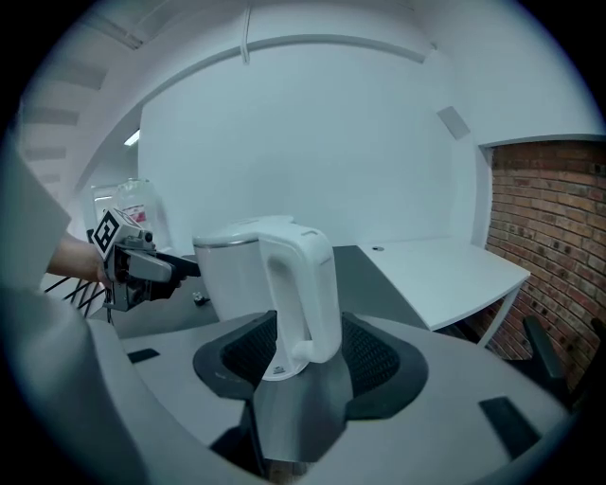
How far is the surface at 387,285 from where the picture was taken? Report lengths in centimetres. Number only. 42.4
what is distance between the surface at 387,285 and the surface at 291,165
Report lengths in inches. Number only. 27.3
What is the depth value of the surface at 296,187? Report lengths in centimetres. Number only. 71.8
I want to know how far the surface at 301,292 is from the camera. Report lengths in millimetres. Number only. 118
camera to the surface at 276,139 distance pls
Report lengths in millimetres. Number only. 640
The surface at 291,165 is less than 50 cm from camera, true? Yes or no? no
